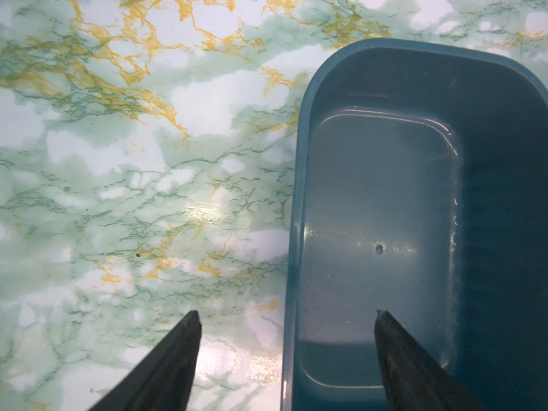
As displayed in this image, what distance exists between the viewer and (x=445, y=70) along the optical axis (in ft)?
0.445

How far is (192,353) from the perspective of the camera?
0.094 meters

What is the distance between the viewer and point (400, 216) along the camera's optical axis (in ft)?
0.621

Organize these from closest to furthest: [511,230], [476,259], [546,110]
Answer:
[546,110] → [511,230] → [476,259]

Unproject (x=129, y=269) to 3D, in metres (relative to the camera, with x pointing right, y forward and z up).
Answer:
(-0.109, 0.183, -0.045)

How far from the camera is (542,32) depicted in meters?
0.197

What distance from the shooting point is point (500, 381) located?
15.4 cm

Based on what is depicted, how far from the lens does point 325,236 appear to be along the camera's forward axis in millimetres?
188

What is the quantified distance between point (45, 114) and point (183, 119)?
99mm

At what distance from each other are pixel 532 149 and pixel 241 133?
0.194 metres

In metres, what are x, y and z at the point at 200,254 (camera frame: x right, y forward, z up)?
(-0.057, 0.186, -0.035)

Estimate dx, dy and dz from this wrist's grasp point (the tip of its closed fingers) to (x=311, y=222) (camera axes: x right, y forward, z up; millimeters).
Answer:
(27, 90, 33)

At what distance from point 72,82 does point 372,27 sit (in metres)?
0.244

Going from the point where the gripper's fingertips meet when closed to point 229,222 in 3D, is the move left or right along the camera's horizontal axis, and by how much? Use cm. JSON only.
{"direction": "left", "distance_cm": 3.8}

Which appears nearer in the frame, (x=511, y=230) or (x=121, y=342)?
(x=511, y=230)

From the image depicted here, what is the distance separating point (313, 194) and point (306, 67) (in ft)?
0.321

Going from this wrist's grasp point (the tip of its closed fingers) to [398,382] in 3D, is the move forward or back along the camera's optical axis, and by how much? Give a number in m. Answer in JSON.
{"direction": "back", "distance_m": 0.018}

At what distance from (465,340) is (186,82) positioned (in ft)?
0.949

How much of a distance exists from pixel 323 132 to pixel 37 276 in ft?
0.780

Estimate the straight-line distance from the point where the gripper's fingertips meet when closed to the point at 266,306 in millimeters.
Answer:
98

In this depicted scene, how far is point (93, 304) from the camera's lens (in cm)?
18.3

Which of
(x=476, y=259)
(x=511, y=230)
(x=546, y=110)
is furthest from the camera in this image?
(x=476, y=259)

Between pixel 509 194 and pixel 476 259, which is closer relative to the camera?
pixel 509 194

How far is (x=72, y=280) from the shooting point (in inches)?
7.15

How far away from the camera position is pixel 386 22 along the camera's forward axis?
0.613 ft

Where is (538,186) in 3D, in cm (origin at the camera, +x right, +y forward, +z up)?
(16.1, 13.1, 1.0)
